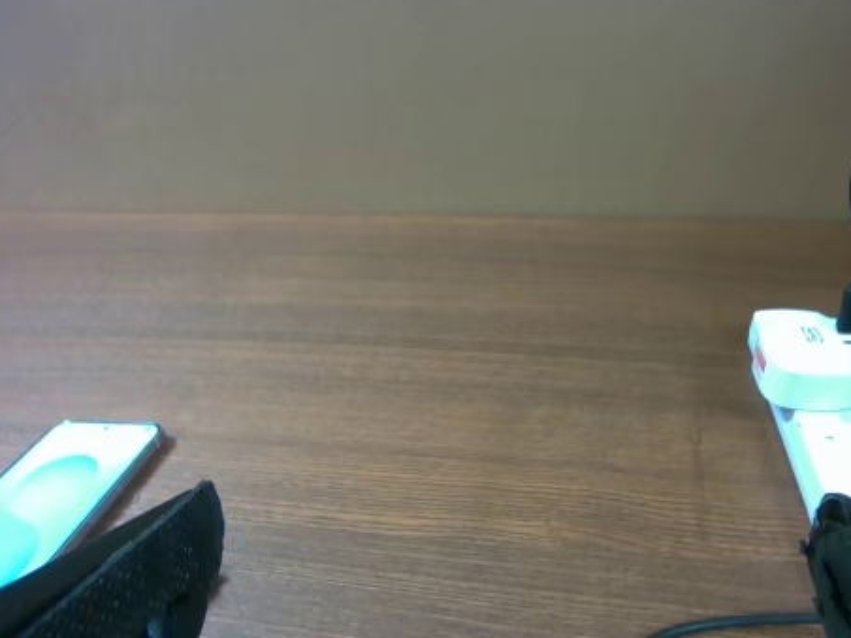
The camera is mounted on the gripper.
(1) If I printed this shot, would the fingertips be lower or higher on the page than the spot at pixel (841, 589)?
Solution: Higher.
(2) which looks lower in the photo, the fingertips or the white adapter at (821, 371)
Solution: The fingertips.
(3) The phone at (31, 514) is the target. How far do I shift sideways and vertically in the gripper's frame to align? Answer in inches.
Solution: 9.4 inches left; 5.9 inches down.
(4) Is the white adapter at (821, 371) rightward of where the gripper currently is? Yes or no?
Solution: Yes.
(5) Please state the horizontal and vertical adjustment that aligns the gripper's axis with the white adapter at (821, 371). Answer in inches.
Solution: 6.1 inches right; 3.7 inches down.
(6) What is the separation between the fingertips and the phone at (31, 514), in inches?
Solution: 12.6 inches.
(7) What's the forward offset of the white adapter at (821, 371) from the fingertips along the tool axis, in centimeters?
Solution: 20.0 centimeters.
